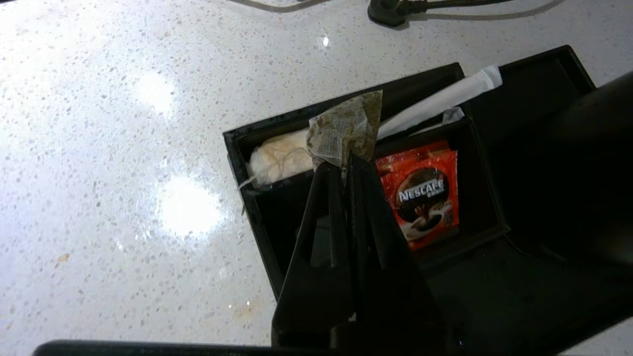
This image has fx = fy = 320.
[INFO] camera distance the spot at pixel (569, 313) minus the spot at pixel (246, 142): 0.07 m.
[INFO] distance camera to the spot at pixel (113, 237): 0.25 m.
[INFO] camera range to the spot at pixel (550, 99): 0.31 m.
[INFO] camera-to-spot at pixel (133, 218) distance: 0.25 m.
